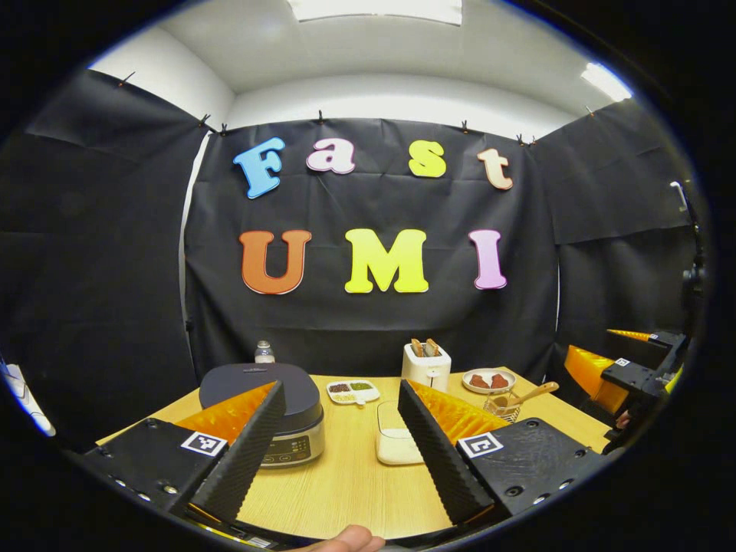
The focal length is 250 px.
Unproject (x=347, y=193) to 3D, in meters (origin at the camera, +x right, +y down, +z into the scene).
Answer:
(-0.082, -0.396, 0.982)

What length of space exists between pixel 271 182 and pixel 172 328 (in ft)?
2.80

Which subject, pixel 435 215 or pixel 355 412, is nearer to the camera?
pixel 355 412

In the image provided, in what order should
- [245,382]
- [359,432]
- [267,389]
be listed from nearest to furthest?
[267,389] < [245,382] < [359,432]

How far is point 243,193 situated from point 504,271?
1.20m

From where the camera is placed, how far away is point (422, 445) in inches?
3.47

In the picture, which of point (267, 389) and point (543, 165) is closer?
point (267, 389)

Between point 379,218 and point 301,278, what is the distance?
42.5cm

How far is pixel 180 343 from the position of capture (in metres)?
0.79

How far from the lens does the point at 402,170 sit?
100.6 centimetres

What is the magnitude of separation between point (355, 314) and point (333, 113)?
115.0 centimetres

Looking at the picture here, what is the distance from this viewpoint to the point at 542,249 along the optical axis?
2.822 ft

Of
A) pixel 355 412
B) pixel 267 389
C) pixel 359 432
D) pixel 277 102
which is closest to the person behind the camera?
pixel 267 389

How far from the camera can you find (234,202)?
94.3 cm

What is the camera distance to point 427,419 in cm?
9.3

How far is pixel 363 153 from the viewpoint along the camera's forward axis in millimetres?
1005

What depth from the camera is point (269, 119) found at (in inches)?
38.96

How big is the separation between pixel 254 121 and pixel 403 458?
1.65 metres

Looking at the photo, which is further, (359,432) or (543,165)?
(543,165)

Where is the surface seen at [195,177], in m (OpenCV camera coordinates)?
(-0.840, -0.563, 0.898)

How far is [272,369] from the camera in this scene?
0.45 meters

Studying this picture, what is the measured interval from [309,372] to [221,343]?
0.41 meters

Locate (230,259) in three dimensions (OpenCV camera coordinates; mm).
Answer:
(-579, -81, 916)
